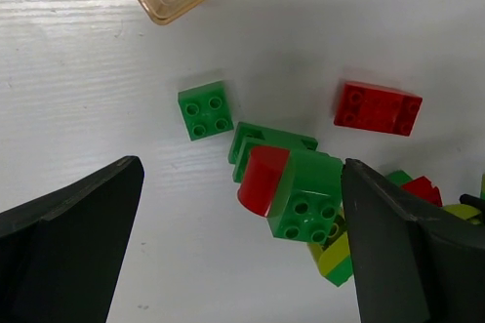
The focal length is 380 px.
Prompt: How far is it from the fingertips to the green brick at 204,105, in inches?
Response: ~4.6 inches

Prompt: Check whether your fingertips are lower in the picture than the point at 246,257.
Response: no

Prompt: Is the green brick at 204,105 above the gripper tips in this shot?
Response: yes

